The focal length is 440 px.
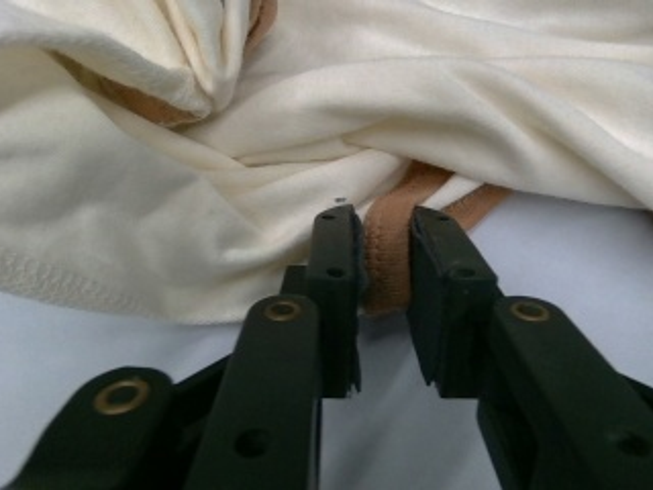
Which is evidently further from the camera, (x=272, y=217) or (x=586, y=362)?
(x=272, y=217)

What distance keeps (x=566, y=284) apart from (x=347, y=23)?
0.301ft

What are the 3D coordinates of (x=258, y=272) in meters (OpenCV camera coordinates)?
(-0.015, 0.006, 0.101)

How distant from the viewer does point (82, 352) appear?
0.108 meters

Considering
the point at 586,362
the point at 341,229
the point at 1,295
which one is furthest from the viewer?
the point at 1,295

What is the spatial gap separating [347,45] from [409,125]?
37 millimetres

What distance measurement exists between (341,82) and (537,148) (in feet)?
0.160

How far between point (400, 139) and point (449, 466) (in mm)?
75

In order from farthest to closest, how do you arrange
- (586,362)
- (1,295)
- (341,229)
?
(1,295), (341,229), (586,362)

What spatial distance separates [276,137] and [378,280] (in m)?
0.042

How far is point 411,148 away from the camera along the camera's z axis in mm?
108

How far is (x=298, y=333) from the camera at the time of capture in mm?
66

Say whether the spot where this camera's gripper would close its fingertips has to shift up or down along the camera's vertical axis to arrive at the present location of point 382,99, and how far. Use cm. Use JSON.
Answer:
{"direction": "up", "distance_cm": 4.0}

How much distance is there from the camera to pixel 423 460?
0.093 m

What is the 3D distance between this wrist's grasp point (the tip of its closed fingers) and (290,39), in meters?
0.070

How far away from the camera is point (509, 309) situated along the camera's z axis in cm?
7.0

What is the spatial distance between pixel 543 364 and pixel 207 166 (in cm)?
8.3

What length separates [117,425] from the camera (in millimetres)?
55

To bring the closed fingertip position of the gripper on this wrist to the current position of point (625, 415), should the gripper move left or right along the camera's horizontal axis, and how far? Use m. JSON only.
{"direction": "right", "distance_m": 0.019}

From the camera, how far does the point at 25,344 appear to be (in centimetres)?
10.8

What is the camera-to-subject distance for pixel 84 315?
108mm

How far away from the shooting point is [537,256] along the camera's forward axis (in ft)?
0.343

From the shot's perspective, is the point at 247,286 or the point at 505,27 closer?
the point at 247,286

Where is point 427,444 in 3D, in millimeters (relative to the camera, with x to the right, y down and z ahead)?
(22, 43, 94)

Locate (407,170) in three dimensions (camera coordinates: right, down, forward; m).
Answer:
(0.021, -0.020, 0.115)

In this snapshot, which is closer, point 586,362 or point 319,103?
point 586,362

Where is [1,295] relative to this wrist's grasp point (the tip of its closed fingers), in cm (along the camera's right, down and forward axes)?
(-9.8, 0.6, 0.3)
